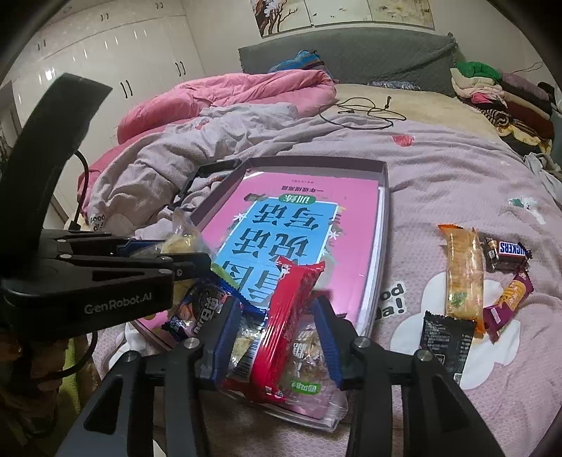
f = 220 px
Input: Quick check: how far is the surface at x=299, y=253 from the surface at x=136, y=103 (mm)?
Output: 2573
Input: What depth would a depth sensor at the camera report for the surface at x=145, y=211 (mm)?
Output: 350
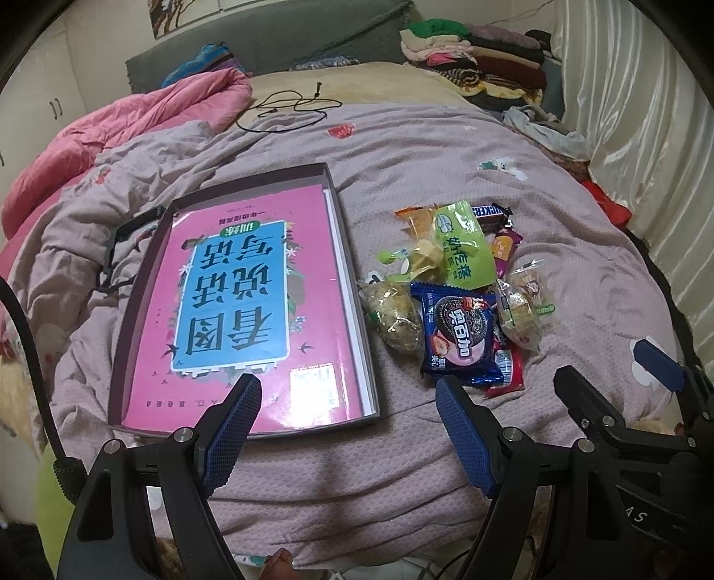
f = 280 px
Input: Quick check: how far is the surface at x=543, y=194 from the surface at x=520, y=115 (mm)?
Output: 1343
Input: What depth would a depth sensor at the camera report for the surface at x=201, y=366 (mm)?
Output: 208
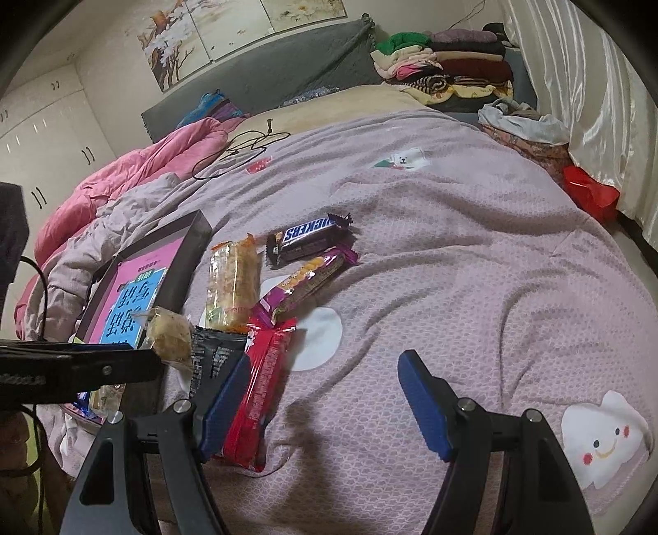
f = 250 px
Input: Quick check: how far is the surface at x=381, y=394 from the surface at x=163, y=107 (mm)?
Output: 2708
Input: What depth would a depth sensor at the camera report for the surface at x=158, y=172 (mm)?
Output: 705
